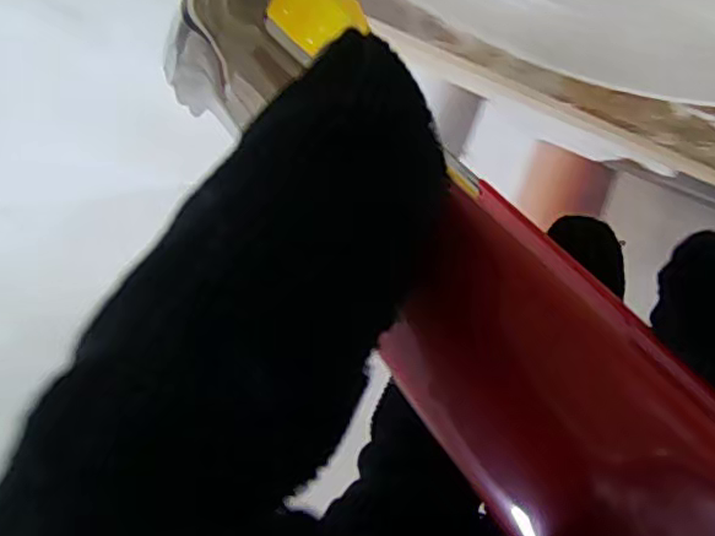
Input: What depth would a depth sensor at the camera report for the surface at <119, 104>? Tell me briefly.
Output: 0.546 m.
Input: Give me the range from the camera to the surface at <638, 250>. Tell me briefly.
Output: 0.511 m or so.
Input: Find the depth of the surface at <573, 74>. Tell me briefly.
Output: 0.290 m.
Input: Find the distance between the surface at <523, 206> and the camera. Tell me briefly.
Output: Approximately 0.518 m.
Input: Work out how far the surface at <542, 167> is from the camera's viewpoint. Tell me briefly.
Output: Somewhere near 0.521 m.
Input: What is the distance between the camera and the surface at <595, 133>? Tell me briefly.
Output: I'd say 0.473 m.
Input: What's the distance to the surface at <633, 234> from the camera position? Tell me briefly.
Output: 0.512 m or so.
